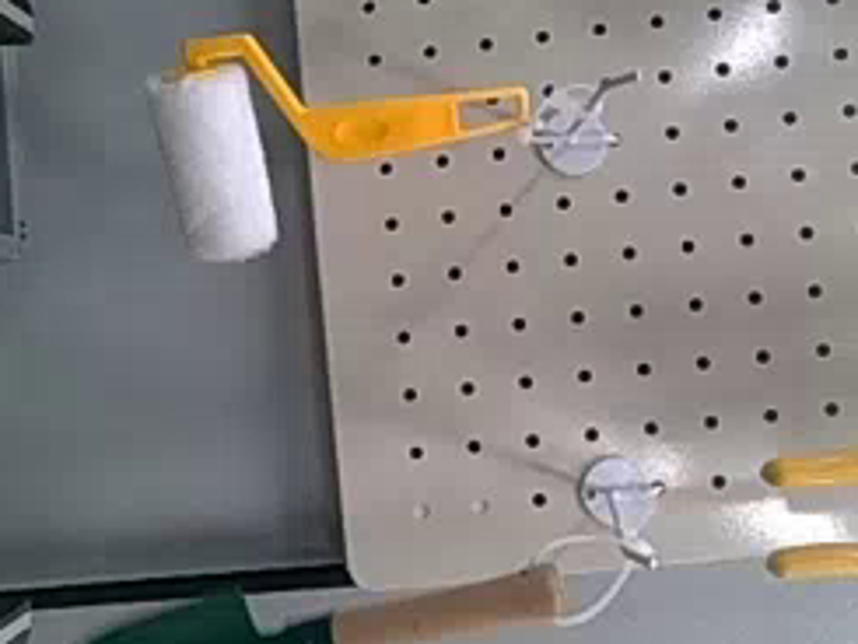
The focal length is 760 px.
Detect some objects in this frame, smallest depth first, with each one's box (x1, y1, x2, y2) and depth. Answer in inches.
yellow paint roller: [147, 35, 529, 262]; 11.9 in
pegboard hook: [529, 70, 641, 178]; 14.6 in

